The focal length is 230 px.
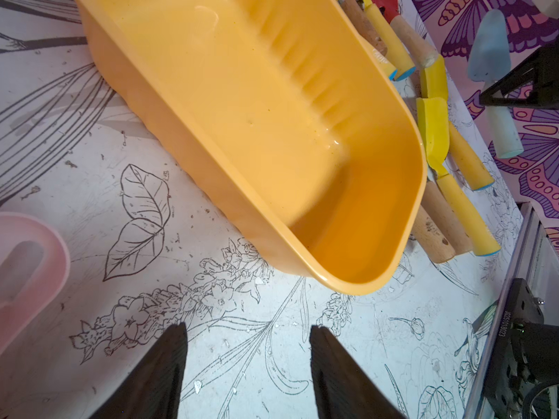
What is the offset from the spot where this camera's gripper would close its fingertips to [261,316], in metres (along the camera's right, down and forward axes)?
(-0.001, 0.022, 0.071)

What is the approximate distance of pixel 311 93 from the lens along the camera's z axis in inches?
8.61

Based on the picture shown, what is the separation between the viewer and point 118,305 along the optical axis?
121 millimetres

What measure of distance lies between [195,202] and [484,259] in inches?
16.29

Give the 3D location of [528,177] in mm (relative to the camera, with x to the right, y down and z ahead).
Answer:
(458, -56, 502)

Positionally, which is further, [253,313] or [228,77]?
[228,77]

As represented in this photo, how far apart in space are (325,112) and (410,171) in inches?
3.39

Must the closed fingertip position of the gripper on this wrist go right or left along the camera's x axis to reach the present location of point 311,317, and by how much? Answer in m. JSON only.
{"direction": "right", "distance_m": 0.036}

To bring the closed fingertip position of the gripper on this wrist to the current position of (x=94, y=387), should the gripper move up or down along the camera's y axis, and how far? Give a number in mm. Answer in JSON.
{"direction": "down", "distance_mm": 35}

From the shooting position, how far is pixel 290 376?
0.557ft

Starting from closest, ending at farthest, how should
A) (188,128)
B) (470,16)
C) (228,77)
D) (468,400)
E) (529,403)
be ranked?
1. (188,128)
2. (228,77)
3. (468,400)
4. (529,403)
5. (470,16)

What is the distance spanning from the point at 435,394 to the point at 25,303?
33.0cm

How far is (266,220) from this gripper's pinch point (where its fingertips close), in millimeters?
47

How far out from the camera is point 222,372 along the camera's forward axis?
145 millimetres

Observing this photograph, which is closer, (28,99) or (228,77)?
(28,99)

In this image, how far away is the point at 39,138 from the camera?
0.114m

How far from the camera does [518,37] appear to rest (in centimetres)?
41.9

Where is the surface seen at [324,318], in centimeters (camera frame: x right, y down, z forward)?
(3.5, 8.2, 19.7)

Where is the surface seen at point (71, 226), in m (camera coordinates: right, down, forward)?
(-0.114, 0.009, 0.115)

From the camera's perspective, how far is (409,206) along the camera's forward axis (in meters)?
0.176

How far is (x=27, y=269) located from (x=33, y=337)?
0.137 ft

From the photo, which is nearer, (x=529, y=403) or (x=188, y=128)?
(x=188, y=128)

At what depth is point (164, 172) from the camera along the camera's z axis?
14.8 cm

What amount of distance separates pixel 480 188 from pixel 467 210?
2.98 inches

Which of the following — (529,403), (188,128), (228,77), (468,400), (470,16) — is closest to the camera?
(188,128)

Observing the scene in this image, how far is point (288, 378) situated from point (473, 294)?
11.46 inches

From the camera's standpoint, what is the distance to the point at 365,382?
6.9 centimetres
